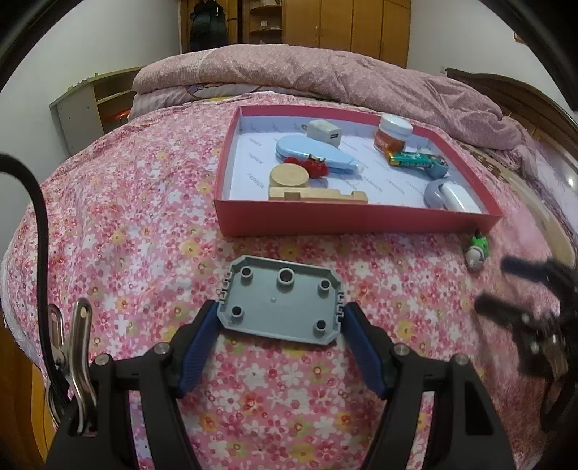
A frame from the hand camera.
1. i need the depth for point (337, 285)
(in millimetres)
123 millimetres
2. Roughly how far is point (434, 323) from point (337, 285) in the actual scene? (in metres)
0.076 metres
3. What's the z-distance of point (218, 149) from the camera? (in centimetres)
20.8 centimetres
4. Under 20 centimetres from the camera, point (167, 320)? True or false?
True
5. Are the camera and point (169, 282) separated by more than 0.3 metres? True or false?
False
